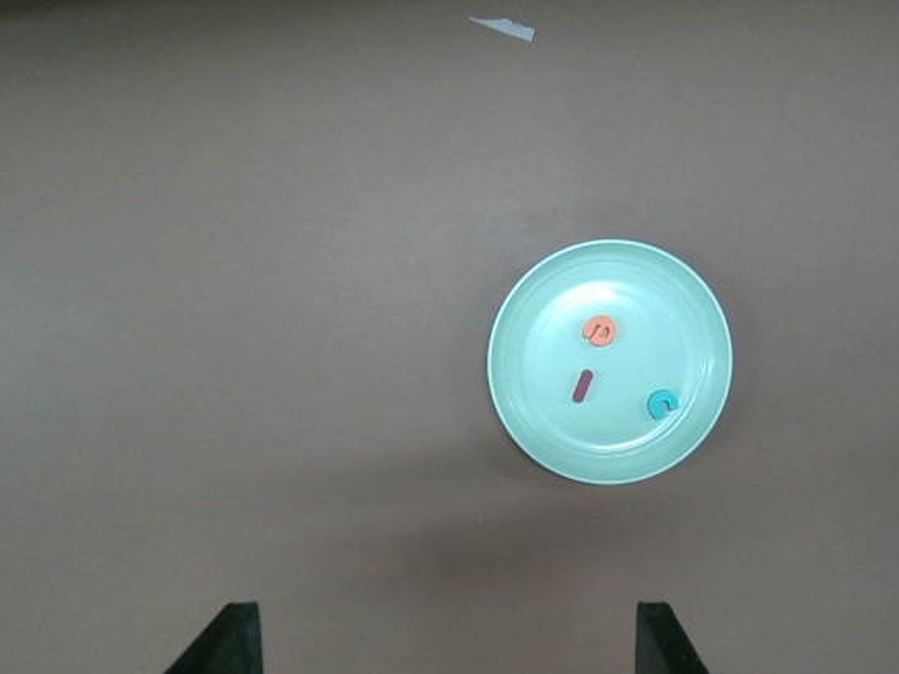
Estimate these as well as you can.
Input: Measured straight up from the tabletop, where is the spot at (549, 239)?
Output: Its height is 0.0 cm.
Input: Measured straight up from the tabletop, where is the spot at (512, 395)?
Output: It's 1.5 cm up.
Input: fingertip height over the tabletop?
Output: I'd estimate 37.6 cm.
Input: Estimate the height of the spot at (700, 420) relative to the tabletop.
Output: Its height is 1.9 cm.
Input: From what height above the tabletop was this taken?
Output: It's 53.5 cm up.
